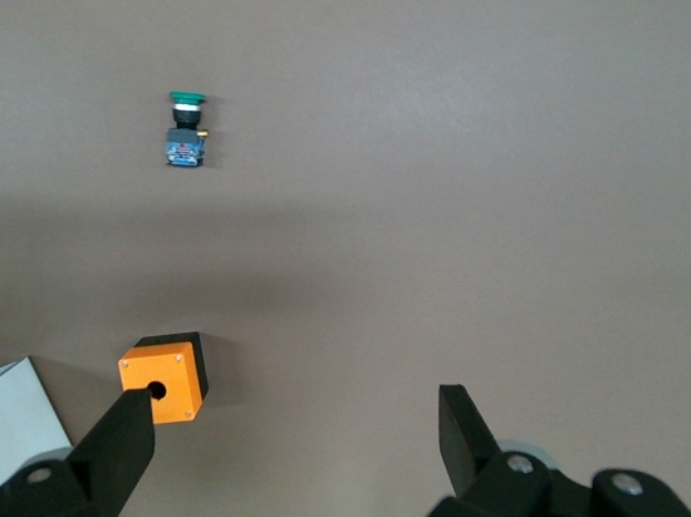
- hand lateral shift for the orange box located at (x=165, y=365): Left by 16 centimetres
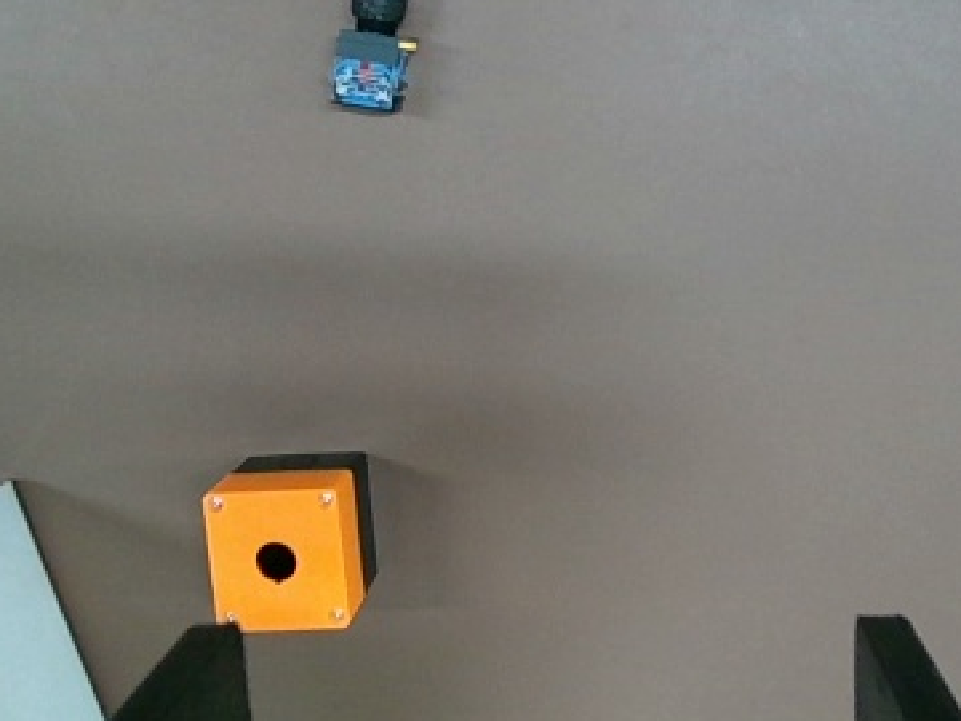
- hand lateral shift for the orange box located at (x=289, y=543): Left by 16 centimetres
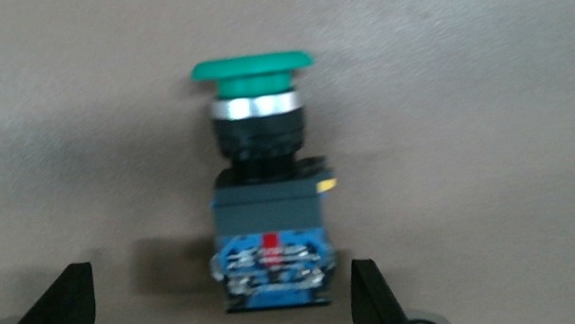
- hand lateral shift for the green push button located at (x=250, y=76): Right by 1 centimetre
